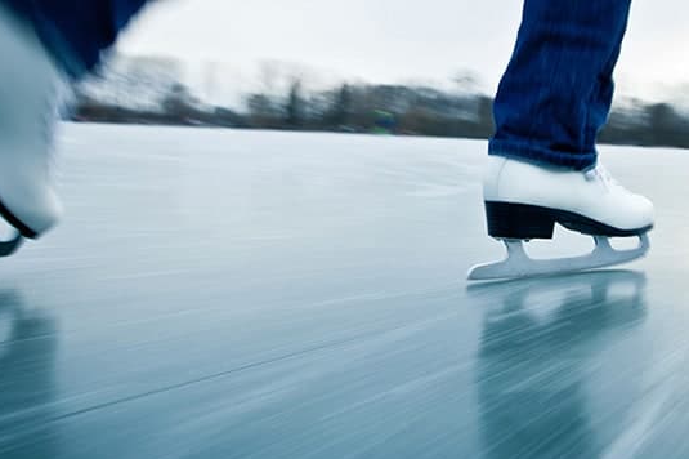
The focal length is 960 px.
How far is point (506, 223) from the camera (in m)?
1.43
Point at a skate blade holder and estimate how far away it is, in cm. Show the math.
Pixel: (559, 264)
Edges: (469, 271), (649, 249)
Span in pixels = √((649 − 469)² + (271 − 249)²) = 181 px
Real span ≈ 28.1 cm
Distance from the camera = focal length × real span / span in pixels = 960 × 28.1 / 181 = 149.0 cm
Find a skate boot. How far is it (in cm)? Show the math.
Pixel: (564, 206)
Edges: (487, 217), (652, 217)
Span in pixels = 652 − 487 = 165 px
Real span ≈ 25.0 cm
Distance from the camera = focal length × real span / span in pixels = 960 × 25.0 / 165 = 145.5 cm
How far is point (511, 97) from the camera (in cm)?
142.6
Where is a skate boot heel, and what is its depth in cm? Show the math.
Pixel: (519, 221)
Edges: (487, 217), (554, 224)
Span in pixels = √((554 − 487)² + (224 − 217)²) = 67 px
Real span ≈ 10.1 cm
Distance from the camera = focal length × real span / span in pixels = 960 × 10.1 / 67 = 144.7 cm
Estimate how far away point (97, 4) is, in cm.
106.4
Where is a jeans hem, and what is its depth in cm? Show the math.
Pixel: (541, 155)
Edges: (488, 146), (595, 163)
Span in pixels = √((595 − 488)² + (163 − 146)²) = 108 px
Real span ≈ 16.0 cm
Distance from the camera = focal length × real span / span in pixels = 960 × 16.0 / 108 = 142.2 cm
